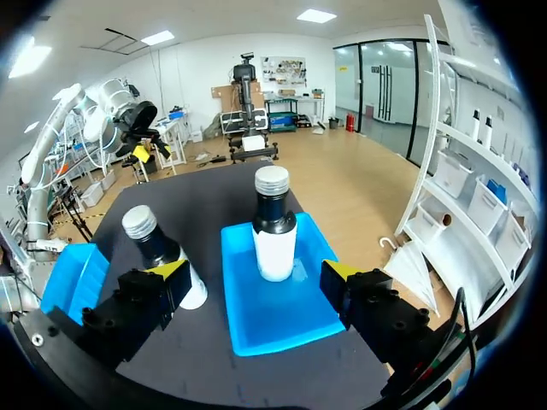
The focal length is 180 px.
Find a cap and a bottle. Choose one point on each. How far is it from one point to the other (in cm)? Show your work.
Cap: pixel (270, 178), depth ≈ 19.9 cm
Bottle: pixel (274, 224), depth ≈ 22.4 cm
Gap in the image plane ≈ 5.4 cm
Depth gap = 22.4 - 19.9 = 2.5 cm
Straight-line distance = sqrt(gap in the image plane^2 + depth gap^2) = sqrt(5.4^2 + 2.5^2) = 6.0 cm
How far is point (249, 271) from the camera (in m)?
0.321
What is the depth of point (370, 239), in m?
1.288
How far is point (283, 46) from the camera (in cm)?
306.9
